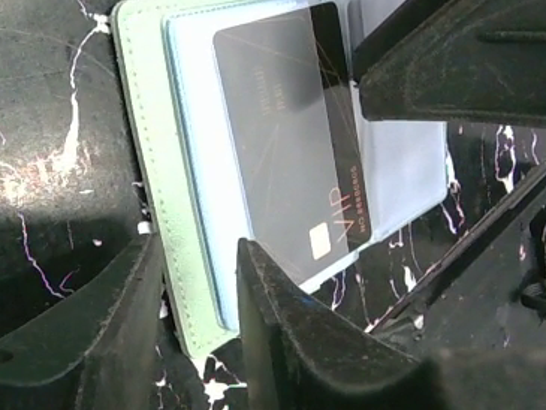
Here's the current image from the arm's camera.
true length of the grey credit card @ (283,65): 0.08 m
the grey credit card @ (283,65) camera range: 0.18 m
